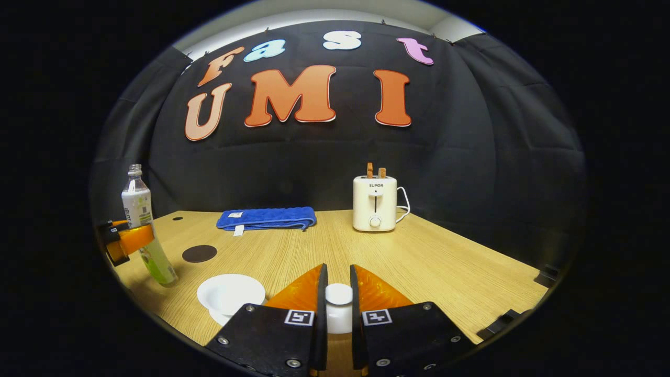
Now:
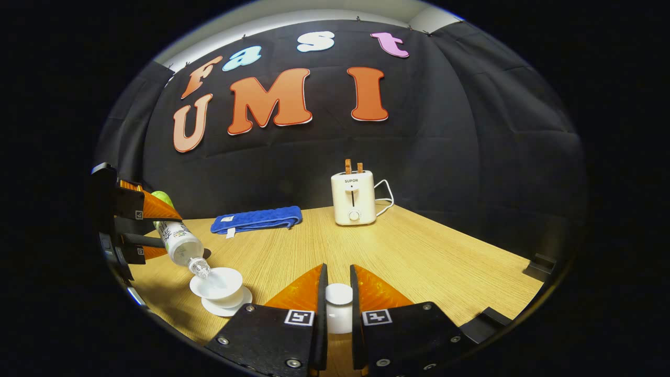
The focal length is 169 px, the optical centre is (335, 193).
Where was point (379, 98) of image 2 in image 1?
[403, 103]
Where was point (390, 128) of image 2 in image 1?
[412, 135]
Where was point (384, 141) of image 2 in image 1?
[405, 147]
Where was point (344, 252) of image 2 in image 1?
[366, 258]
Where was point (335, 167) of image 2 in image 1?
[355, 170]
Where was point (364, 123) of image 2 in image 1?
[387, 127]
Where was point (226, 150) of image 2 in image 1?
[241, 142]
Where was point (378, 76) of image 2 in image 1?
[403, 81]
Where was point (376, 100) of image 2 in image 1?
[400, 105]
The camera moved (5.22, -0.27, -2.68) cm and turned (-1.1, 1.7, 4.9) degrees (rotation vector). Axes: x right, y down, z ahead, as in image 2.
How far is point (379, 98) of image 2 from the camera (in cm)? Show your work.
Same point in image 1: (403, 103)
Lens distortion: too large to triangulate
Depth ≈ 72.9 cm
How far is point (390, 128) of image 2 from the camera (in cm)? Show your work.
Same point in image 1: (412, 135)
Lens distortion: too large to triangulate
Depth ≈ 78.9 cm
